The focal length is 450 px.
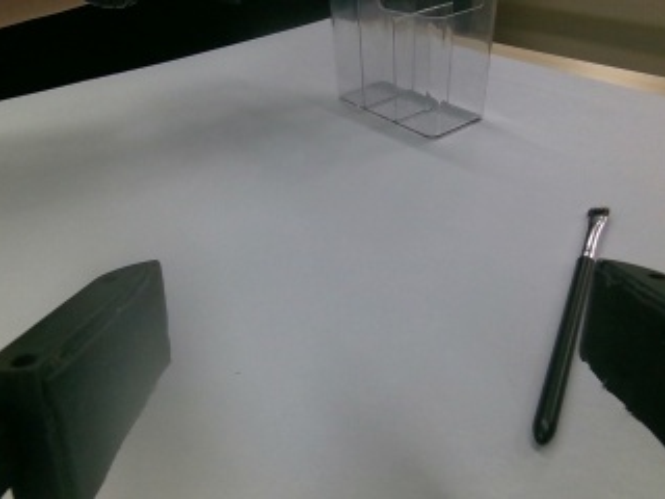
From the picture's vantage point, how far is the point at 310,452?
0.16 m

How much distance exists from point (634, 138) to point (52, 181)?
0.42 metres

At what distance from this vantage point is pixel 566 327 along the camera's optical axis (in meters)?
0.18

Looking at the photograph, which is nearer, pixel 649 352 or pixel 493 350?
pixel 649 352

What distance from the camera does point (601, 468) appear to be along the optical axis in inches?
5.65

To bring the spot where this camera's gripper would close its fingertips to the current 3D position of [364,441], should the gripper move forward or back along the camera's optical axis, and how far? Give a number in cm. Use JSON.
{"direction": "forward", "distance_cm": 4.7}

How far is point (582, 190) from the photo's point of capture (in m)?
0.27

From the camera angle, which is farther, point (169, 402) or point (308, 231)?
point (308, 231)

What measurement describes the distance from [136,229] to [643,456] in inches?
10.77

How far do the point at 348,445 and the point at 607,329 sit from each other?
105 millimetres

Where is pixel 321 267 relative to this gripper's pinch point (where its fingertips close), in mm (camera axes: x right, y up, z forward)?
(-15, -3, 124)

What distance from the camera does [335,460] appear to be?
0.510ft

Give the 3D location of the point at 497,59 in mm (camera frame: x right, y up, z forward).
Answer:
(170, 196, 462)

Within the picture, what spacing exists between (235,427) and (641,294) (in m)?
0.14

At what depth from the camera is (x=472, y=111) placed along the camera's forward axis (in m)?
0.35

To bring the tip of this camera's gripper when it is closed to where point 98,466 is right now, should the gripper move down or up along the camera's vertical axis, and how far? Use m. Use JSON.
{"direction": "down", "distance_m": 0.025}

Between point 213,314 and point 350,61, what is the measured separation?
10.14 inches

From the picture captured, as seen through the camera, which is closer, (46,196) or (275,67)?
(46,196)

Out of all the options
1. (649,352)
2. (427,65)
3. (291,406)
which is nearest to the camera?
(649,352)

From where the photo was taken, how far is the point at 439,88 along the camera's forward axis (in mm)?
318

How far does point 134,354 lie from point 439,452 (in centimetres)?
11.8

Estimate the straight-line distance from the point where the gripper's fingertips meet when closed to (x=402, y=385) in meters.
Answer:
0.08

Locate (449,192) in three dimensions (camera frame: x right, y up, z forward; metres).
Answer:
(0.073, 0.035, 0.280)

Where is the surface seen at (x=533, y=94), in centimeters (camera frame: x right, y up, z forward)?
(17.2, 13.3, 38.6)

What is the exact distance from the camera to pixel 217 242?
0.26 metres

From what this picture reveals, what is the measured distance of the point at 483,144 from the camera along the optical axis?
0.33 metres

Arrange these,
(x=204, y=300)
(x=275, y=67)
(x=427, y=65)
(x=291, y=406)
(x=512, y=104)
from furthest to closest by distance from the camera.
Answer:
(x=275, y=67) → (x=512, y=104) → (x=427, y=65) → (x=204, y=300) → (x=291, y=406)
